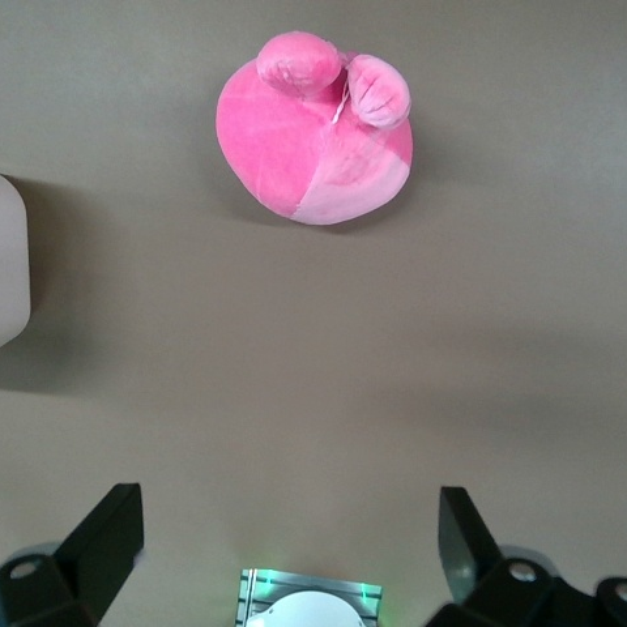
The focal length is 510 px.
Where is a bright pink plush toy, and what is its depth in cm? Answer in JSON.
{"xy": [314, 129], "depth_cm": 39.6}
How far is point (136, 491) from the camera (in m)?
0.160
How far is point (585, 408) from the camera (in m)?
0.614
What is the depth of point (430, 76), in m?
0.521
